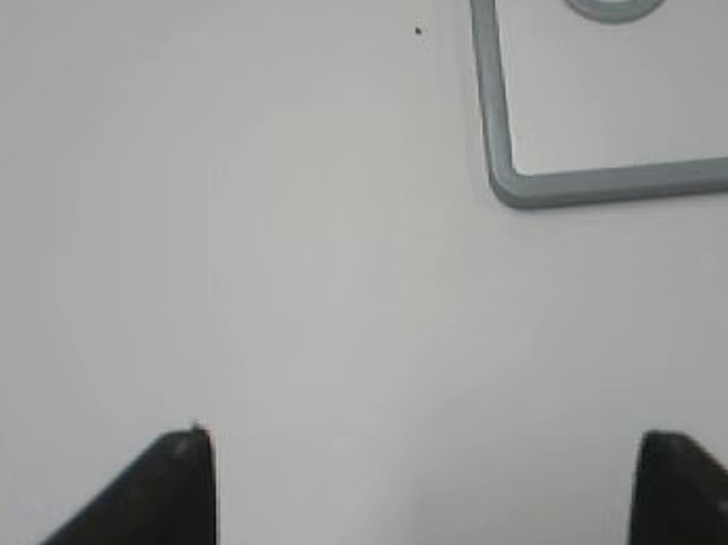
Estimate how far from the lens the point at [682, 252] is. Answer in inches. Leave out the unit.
12.6

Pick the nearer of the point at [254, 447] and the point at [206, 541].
point at [206, 541]

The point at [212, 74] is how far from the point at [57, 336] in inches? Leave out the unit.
3.9

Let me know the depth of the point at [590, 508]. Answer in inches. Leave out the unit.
12.1

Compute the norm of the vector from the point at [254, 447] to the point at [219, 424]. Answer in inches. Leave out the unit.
0.5

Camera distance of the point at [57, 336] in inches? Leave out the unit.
13.1

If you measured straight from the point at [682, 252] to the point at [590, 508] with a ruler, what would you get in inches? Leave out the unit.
3.3

